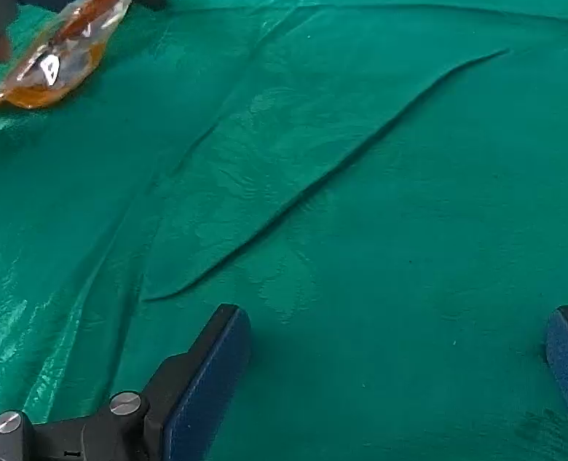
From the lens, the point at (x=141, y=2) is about 0.248 m away.
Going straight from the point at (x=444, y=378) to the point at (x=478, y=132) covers 0.091 m.
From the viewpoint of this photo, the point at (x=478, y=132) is 0.150 m away.
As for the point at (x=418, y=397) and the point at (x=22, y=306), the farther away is the point at (x=22, y=306).
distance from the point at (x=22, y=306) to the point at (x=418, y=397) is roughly 0.142 m
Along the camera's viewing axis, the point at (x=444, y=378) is 0.107 m out.
